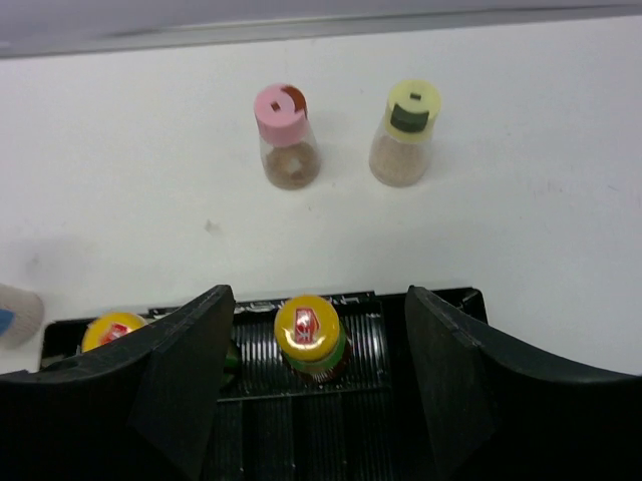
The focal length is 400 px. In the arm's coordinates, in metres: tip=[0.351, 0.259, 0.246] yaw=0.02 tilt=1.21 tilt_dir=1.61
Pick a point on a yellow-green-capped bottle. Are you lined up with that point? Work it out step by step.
Yellow-green-capped bottle: at (406, 131)
Spot straight below the gripper: (323, 316)
Offset right in the picture ≈ 0.070 m
Offset up in the picture ≈ 0.181 m
Picture right, in the arm's axes = (cos(yaw), sin(yaw)) = (cos(0.02), sin(0.02)) = (1.000, 0.020)
Picture up, in the arm's axes = (-sin(yaw), cos(yaw)) = (-0.020, 1.000)
Move = offset right × picture right + offset up × picture up = 0.070 × (1.000, 0.020) + 0.181 × (-0.020, 1.000) = (0.066, 0.182) m
New position = tip + move = (0.351, 0.259) + (0.066, 0.182) = (0.417, 0.441) m
Distance to move = √(0.066² + 0.182²) = 0.194 m
Lined up (within 0.02 m)? 0.194 ≥ 0.02, so no
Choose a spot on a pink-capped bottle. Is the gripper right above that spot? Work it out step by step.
Pink-capped bottle: at (284, 135)
Spot straight below the gripper: (323, 316)
Offset right in the picture ≈ -0.039 m
Offset up in the picture ≈ 0.178 m
Picture right, in the arm's axes = (cos(yaw), sin(yaw)) = (cos(0.02), sin(0.02)) = (1.000, 0.020)
Picture up, in the arm's axes = (-sin(yaw), cos(yaw)) = (-0.020, 1.000)
Move = offset right × picture right + offset up × picture up = -0.039 × (1.000, 0.020) + 0.178 × (-0.020, 1.000) = (-0.043, 0.177) m
New position = tip + move = (0.351, 0.259) + (-0.043, 0.177) = (0.308, 0.436) m
Distance to move = √((-0.043)² + 0.177²) = 0.182 m
Lined up (within 0.02 m)? 0.182 ≥ 0.02, so no
